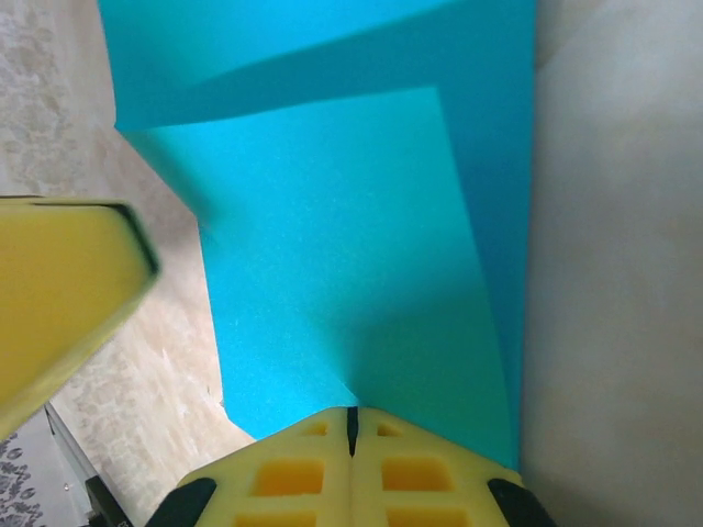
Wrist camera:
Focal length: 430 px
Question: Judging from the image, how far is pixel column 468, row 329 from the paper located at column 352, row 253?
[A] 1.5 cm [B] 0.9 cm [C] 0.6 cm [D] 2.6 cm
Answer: [D]

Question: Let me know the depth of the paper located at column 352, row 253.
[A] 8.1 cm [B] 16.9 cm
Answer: [A]

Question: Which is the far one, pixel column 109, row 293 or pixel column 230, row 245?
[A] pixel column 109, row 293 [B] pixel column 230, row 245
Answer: [B]

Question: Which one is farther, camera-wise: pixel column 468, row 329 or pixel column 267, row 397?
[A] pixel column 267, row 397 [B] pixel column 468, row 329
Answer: [A]

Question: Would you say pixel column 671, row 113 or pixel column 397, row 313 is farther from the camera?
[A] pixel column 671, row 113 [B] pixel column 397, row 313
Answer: [B]

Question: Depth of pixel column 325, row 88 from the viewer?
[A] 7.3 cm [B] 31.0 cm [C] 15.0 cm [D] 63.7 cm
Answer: [A]

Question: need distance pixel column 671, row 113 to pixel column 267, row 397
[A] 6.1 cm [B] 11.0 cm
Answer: [B]

